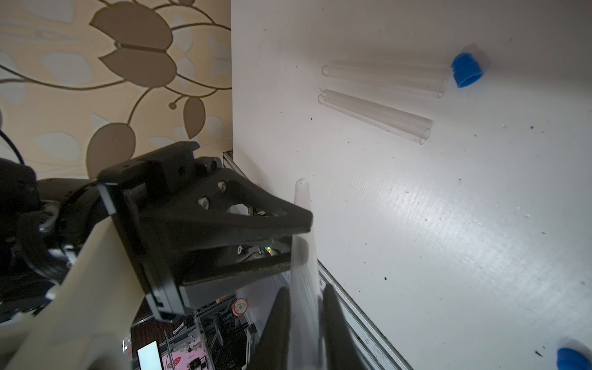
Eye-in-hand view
**Question:** Is your hand currently to the left of the blue stopper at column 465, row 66?
Options: No | Yes
**Answer:** Yes

**Question:** relative to the blue stopper, is the tube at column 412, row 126 down or up in the photo
Options: down | up
**Answer:** down

**Question:** Which horizontal direction, as seen in the wrist camera image, should the tube be moved so it's aligned with the gripper?
Options: left | right
**Answer:** left

